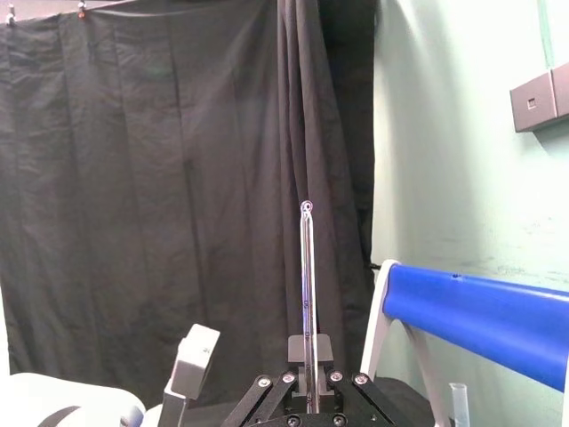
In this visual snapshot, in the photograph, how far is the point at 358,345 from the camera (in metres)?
0.880

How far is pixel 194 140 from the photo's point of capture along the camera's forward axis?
46.43 inches

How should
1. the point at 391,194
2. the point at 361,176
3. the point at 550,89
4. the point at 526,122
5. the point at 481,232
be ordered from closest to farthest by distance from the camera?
the point at 550,89 < the point at 526,122 < the point at 481,232 < the point at 361,176 < the point at 391,194

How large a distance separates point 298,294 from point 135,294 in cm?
56.9

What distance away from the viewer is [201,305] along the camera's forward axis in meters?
1.163

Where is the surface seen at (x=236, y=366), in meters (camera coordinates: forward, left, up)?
(1.154, 0.172, -0.486)

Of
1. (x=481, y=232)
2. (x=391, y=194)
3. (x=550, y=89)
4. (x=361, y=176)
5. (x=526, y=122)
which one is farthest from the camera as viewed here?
(x=391, y=194)

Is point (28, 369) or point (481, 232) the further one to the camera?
point (28, 369)

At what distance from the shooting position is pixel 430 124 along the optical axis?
0.994 meters

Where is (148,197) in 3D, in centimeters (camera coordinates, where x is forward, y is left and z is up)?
(117.5, 46.8, 7.5)

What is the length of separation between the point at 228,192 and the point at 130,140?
1.246ft

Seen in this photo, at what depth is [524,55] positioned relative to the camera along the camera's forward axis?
26.97 inches

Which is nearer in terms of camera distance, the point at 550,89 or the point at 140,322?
the point at 550,89

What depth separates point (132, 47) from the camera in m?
1.194

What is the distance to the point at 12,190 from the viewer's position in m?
1.187

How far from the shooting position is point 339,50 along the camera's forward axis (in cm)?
115.0

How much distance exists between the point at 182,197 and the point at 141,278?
0.996ft

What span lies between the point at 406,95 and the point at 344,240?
0.538 metres

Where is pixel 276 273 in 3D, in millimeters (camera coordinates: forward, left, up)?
(1096, 37, -170)

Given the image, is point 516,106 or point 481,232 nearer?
point 516,106

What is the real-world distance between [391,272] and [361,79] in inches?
34.24

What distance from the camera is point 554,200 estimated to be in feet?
2.126

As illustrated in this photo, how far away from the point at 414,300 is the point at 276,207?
0.726m
